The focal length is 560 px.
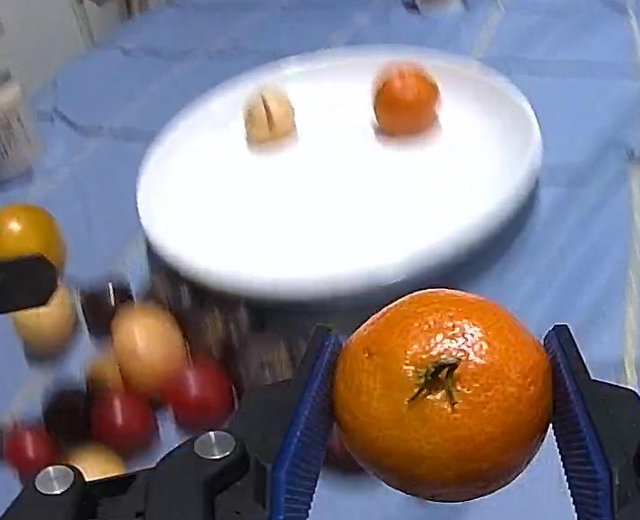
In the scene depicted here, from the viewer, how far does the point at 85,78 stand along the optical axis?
611 millimetres

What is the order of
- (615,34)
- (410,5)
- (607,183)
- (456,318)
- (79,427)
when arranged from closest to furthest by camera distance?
(456,318)
(79,427)
(607,183)
(615,34)
(410,5)

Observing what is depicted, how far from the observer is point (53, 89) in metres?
0.60

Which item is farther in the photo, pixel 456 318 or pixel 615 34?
pixel 615 34

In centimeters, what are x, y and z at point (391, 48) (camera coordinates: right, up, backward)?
(6.6, 21.1, -52.8)

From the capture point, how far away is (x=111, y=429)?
0.23 m

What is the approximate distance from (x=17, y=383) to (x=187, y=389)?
13.5 centimetres

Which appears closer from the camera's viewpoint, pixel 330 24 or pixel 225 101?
pixel 225 101

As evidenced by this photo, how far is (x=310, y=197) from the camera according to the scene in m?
0.35

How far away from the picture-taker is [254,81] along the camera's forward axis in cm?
43.1

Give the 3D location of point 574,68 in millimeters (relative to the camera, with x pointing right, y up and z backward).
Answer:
(219, 168, -431)

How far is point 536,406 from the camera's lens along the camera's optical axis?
0.10 meters

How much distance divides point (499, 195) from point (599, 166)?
85 mm

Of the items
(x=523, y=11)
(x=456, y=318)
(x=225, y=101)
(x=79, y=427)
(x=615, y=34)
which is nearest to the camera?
(x=456, y=318)

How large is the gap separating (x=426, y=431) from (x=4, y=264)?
0.498 feet

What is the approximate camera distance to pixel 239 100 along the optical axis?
0.43 metres

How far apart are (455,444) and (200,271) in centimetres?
20.1

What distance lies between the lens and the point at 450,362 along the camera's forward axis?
0.319 feet

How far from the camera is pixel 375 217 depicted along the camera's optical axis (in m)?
0.33

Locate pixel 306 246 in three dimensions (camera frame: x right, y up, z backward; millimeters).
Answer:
(-8, 7, -319)

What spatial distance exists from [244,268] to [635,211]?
0.23 metres

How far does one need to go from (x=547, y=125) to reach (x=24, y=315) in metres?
0.37

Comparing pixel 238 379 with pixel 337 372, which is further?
pixel 238 379
